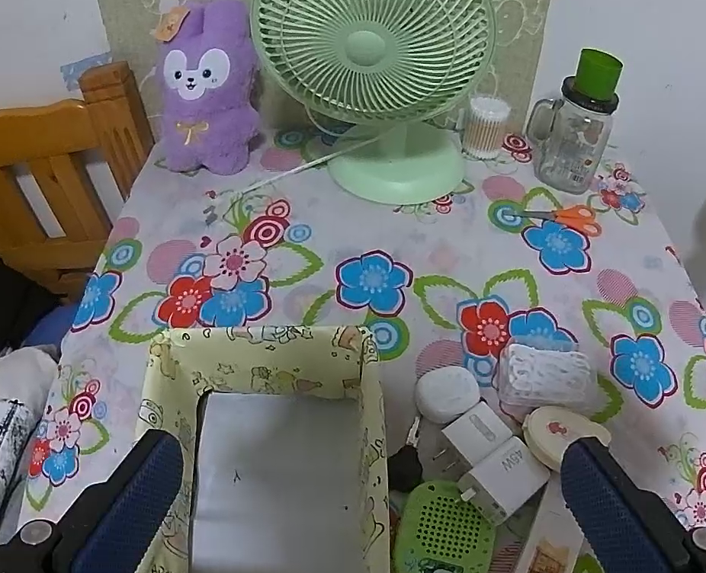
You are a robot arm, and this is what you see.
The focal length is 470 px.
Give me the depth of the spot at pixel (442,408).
I'd estimate 0.362 metres.
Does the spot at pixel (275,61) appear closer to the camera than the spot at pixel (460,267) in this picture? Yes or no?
yes
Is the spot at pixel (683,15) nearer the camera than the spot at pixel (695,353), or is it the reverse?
The spot at pixel (695,353) is closer to the camera.
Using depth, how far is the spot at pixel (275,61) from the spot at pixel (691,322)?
approx 0.524 metres
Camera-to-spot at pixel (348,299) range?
About 0.456 metres.
